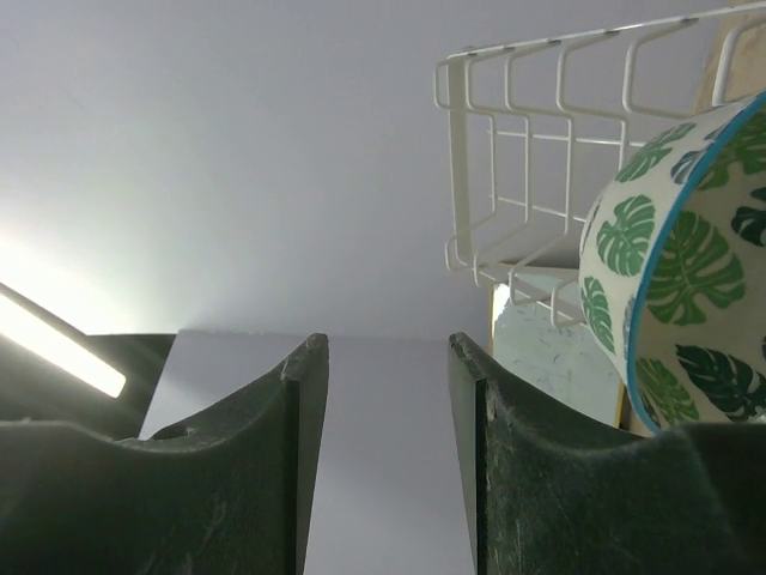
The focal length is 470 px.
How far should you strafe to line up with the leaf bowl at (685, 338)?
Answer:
right by 114 millimetres
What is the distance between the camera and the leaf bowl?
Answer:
around 178 millimetres
